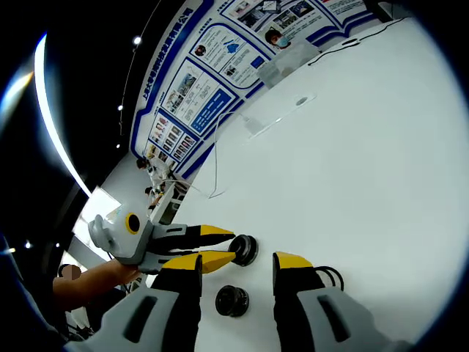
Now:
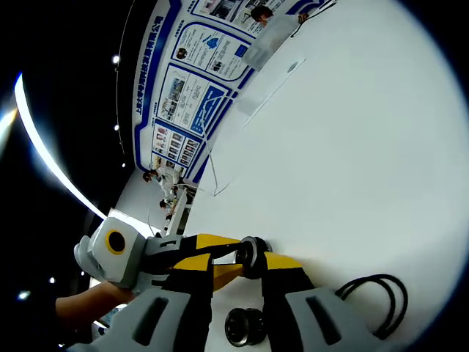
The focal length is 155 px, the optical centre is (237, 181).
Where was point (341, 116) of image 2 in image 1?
[326, 161]
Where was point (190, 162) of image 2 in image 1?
[183, 158]
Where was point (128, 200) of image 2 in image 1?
[115, 182]
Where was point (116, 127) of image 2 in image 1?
[120, 108]
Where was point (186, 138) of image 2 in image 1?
[184, 133]
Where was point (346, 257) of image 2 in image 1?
[309, 252]
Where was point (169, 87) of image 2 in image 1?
[180, 80]
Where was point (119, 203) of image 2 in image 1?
[105, 183]
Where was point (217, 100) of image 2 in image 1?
[222, 103]
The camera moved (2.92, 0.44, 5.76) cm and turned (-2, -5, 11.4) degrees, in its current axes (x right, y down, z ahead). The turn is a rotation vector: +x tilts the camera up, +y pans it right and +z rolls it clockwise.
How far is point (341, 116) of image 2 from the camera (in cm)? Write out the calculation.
Same point in image 1: (326, 161)
Lens distortion: too large to triangulate
Depth by eye ≈ 11.5 cm
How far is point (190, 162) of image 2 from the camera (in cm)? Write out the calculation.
Same point in image 1: (183, 158)
Lens distortion: small
With the camera's turn undone = (183, 158) rotated by (2, 5, -11.4) degrees = (194, 163)
Parallax in x = 194 - 190 = 4 px, too small to triangulate
Depth by eye ≈ 348.8 cm
